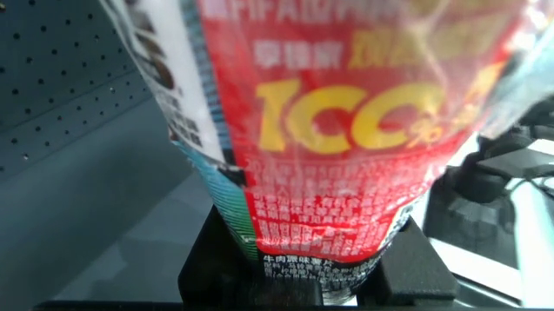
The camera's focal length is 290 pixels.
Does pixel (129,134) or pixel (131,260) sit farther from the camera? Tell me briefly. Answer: Pixel (129,134), it's more distant.
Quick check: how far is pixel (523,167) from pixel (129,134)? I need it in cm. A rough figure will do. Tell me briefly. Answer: It comes to 59 centimeters.
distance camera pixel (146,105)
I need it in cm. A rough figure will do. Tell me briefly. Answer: About 44 centimeters from the camera.
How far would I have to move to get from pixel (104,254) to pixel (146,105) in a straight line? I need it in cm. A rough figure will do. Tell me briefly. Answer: 24 centimeters
